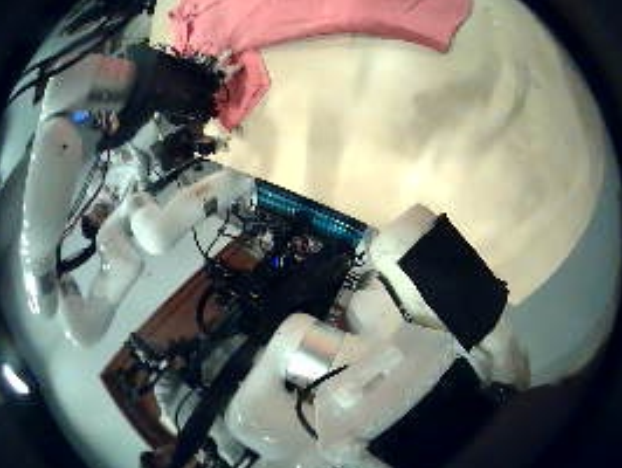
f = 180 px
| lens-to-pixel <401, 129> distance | 21.0 cm |
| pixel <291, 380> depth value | 18.0 cm |
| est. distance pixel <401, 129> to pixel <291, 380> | 36.3 cm |
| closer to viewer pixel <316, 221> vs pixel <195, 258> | pixel <316, 221> |
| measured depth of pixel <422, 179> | 23.5 cm |
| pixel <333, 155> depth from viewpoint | 28.3 cm |
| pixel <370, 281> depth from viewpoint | 27.1 cm |
